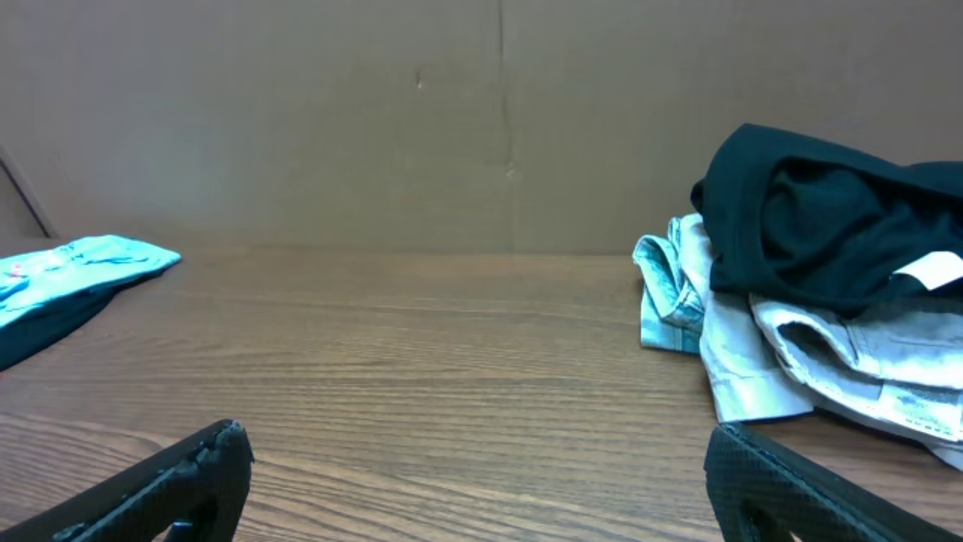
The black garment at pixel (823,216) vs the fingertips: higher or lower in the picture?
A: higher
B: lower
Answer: A
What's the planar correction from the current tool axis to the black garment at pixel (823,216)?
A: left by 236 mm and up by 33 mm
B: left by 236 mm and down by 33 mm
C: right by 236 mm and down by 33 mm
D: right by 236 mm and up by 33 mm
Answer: C
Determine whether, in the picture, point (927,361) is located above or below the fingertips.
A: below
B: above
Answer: B
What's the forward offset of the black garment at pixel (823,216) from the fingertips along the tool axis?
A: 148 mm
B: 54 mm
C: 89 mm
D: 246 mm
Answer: D
